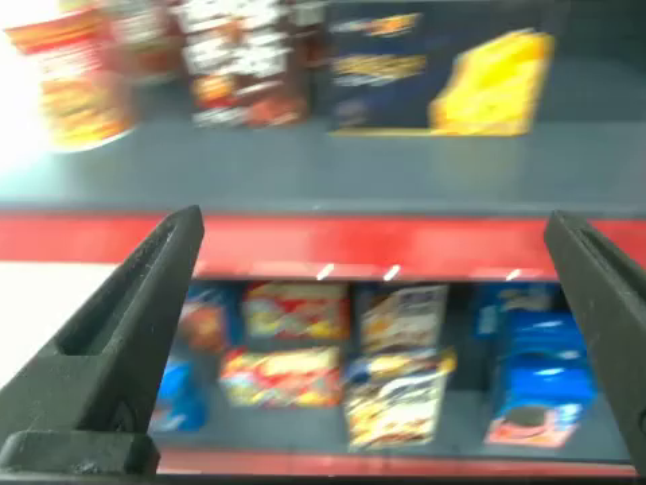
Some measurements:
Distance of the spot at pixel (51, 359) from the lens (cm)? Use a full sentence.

From the viewpoint of this photo, the spot at pixel (51, 359) is 7.8 centimeters away.

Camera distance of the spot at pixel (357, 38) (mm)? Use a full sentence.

The spot at pixel (357, 38) lies at roughly 302 millimeters from the camera.

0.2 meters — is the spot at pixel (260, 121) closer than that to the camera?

no

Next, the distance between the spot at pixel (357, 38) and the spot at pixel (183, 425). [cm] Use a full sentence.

The vector from the spot at pixel (357, 38) to the spot at pixel (183, 425) has a length of 48.8 centimeters.

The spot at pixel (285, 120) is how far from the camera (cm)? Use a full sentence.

The distance between the lens and the spot at pixel (285, 120) is 35.1 centimeters.

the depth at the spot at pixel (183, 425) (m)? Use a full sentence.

The spot at pixel (183, 425) sits 0.554 meters from the camera.

